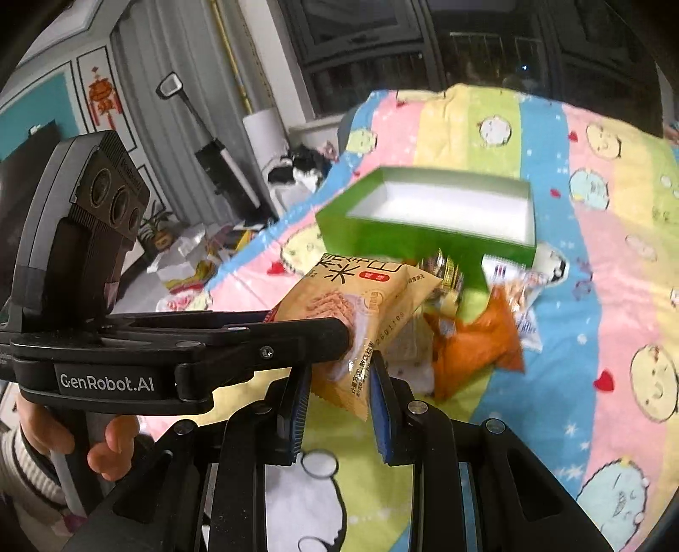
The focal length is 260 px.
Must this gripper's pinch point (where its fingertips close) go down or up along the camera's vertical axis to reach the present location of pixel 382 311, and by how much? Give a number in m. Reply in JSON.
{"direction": "up", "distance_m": 0.027}

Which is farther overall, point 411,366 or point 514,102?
point 514,102

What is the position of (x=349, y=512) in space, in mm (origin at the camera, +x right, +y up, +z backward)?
(9, -156, -135)

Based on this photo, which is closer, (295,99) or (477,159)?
(477,159)

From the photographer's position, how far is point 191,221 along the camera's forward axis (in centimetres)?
201.2

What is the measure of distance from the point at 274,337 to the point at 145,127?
7.844 ft

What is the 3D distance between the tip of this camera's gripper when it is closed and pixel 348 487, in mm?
108

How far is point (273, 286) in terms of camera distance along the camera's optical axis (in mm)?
353

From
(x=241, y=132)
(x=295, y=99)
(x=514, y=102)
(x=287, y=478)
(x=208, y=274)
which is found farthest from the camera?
(x=241, y=132)

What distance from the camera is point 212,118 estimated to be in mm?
1173

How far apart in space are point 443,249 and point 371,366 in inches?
7.51

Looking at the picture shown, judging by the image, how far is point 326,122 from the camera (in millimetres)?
1097

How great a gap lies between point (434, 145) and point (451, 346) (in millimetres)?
500

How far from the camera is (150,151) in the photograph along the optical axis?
5.084 feet

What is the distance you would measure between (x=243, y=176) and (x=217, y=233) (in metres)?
0.56

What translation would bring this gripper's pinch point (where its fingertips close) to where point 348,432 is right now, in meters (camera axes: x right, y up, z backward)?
(0.008, -0.076, -0.058)

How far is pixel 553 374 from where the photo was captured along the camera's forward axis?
0.17 meters

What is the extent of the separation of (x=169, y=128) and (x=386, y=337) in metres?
2.10

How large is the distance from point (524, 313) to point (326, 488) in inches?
8.72

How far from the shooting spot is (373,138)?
564mm

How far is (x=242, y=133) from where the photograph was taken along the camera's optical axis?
1.19 metres

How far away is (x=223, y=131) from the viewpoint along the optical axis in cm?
122.0

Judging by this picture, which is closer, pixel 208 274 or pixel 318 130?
pixel 208 274

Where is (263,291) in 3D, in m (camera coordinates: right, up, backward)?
(-0.100, -0.001, -0.349)

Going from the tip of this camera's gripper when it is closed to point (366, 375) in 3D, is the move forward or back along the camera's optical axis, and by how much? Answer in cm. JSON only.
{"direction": "back", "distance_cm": 2.1}

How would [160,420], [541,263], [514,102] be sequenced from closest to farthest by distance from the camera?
1. [160,420]
2. [541,263]
3. [514,102]

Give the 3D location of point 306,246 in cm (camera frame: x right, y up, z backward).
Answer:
(-4.7, 6.8, -40.0)
